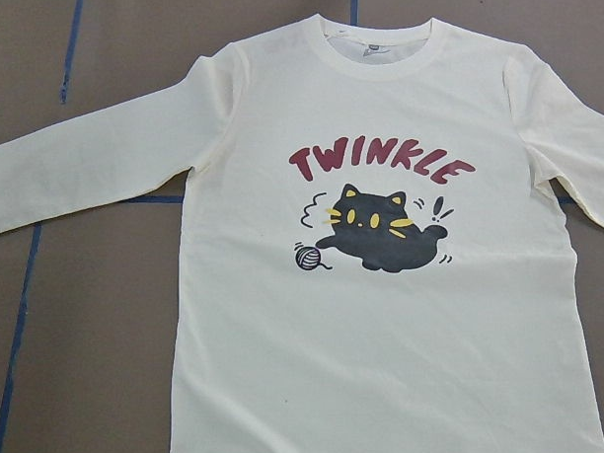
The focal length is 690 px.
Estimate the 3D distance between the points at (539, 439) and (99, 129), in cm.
69.4
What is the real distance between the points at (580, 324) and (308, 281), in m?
0.336
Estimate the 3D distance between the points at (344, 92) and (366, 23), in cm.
12.2
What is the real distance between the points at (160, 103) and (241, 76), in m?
0.116
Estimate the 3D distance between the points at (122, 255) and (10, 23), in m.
0.414
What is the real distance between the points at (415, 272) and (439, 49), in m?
0.345
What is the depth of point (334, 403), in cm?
79.9
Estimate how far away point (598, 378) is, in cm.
81.7
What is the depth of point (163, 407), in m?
0.799
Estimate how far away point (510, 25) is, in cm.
99.9
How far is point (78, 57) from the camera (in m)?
0.975
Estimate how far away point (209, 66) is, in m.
0.937
